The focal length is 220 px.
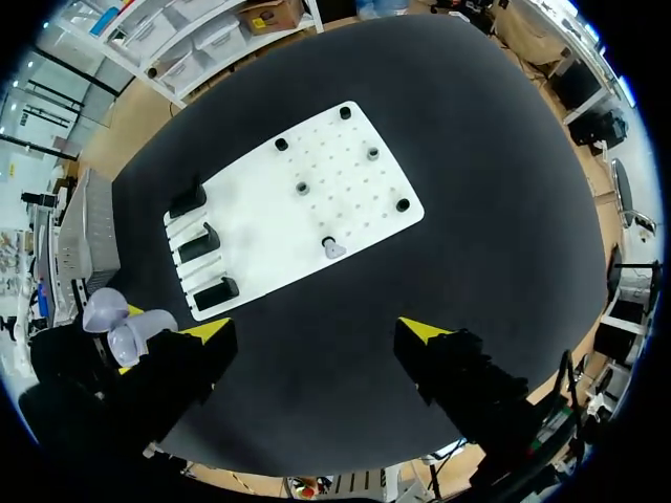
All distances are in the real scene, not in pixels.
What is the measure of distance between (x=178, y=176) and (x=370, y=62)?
1.047 ft

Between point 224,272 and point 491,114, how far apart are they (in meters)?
0.399

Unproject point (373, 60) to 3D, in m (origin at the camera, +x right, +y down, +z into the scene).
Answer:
(0.071, -0.257, 0.224)

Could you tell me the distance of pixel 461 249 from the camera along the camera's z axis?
199mm

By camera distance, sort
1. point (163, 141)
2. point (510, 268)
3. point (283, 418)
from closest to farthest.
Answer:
point (510, 268)
point (283, 418)
point (163, 141)

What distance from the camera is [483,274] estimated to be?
193 millimetres

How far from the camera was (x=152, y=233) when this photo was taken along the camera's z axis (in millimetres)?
271

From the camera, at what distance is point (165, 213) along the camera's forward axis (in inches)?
10.51

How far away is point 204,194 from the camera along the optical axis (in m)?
0.237

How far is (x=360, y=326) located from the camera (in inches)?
8.40

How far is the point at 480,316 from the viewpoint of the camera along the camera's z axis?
0.191 meters

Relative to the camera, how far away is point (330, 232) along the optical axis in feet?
0.713

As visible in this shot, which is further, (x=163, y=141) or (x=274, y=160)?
(x=163, y=141)

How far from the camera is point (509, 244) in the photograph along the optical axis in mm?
188

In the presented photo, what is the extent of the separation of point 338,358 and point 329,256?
0.118 metres

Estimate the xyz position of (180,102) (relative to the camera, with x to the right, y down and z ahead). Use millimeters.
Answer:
(-1033, -1039, 1119)

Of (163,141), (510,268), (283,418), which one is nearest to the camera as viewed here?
(510,268)

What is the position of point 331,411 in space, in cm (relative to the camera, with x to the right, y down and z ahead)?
(1.1, 20.4, 21.4)

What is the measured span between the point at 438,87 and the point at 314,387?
407 millimetres

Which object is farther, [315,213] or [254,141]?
[254,141]

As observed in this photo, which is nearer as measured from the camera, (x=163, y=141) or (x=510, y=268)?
(x=510, y=268)

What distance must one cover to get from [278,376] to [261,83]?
393 millimetres

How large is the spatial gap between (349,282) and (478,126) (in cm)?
25.2
